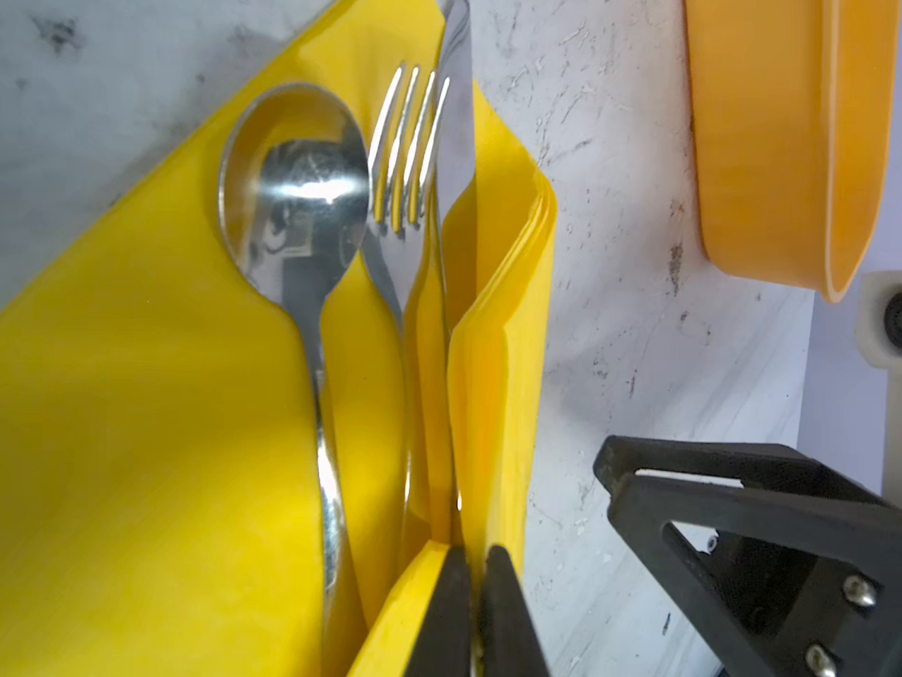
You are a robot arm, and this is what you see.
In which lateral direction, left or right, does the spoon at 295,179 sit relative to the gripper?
Relative to my fingers, the spoon at 295,179 is on my left.
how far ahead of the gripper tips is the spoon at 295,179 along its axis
Along the tool axis, the spoon at 295,179 sits beyond the tool tip by 0.043 meters.
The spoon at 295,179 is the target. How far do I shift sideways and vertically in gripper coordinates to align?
The alignment correction needed for the spoon at 295,179 in the gripper's own frame is 0.039 meters left and 0.063 meters up.
